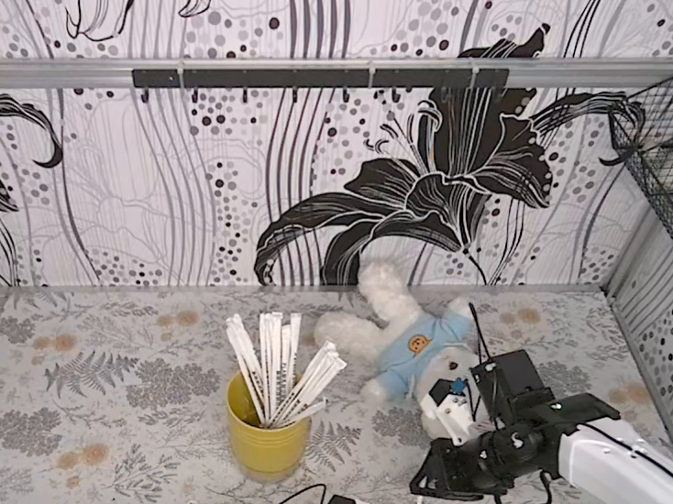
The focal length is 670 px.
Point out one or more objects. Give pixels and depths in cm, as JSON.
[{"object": "black hook rail", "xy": [139, 78], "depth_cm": 92.0}, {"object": "horizontal aluminium back bar", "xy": [304, 72], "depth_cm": 94.9}]
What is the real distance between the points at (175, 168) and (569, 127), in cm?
62.1
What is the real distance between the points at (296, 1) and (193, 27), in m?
0.143
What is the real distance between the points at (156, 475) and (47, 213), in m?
0.494
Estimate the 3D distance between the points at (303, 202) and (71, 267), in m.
0.445
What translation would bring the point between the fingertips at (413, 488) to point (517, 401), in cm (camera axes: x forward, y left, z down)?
-16.2, -7.2, -12.4
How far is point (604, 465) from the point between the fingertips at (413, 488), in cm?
31.7
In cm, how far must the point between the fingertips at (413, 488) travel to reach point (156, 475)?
37.9
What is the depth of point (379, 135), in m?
1.044
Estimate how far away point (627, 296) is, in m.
1.247
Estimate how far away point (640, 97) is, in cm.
95.5
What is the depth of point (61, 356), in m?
1.157
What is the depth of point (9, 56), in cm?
93.5
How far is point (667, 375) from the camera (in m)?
1.131
